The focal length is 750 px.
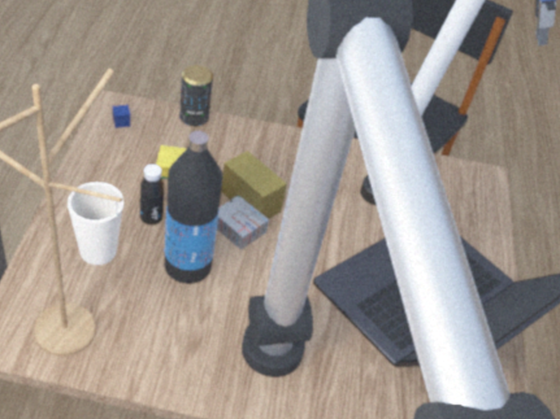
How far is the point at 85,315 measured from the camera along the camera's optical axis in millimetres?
1233

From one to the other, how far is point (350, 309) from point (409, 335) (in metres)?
0.11

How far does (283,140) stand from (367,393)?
2.014 ft

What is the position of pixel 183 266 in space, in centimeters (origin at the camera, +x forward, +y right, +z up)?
(129.3, -16.8, -10.0)

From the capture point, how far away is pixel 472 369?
0.60 m

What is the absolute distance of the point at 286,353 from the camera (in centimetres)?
121.9

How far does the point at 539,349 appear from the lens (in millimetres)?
2518

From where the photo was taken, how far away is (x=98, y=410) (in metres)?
2.12

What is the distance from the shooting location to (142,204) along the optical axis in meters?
1.38

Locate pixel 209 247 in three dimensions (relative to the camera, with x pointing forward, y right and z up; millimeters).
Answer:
(1281, -121, -65)

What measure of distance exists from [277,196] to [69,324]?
46.0cm

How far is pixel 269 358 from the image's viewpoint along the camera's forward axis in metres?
1.21

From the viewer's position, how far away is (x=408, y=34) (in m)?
0.77

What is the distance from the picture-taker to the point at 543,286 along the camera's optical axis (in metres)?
1.31

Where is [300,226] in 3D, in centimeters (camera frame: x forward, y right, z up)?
(98.4, 2.6, -2.2)
